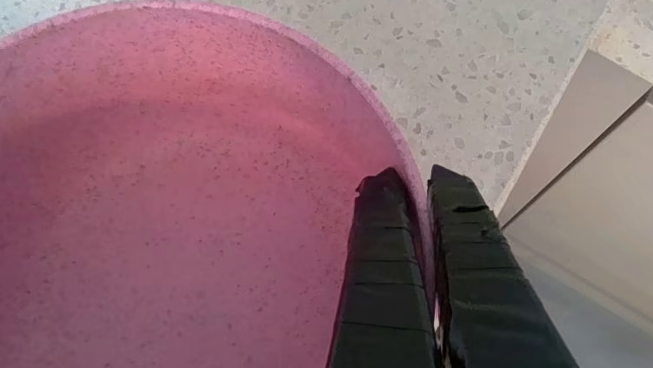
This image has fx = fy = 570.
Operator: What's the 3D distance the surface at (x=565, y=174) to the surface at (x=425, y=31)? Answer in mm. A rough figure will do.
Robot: approx. 175mm
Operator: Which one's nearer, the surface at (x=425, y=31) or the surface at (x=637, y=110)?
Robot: the surface at (x=425, y=31)
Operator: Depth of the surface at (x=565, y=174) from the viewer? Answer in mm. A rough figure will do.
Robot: approx. 347mm
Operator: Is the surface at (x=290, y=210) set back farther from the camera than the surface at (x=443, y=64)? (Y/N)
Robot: N
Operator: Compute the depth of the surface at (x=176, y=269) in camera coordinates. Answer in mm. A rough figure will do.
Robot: approx. 175mm
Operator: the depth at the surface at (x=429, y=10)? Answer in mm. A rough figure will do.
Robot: approx. 227mm
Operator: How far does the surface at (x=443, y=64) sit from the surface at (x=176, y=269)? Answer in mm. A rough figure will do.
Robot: approx. 123mm
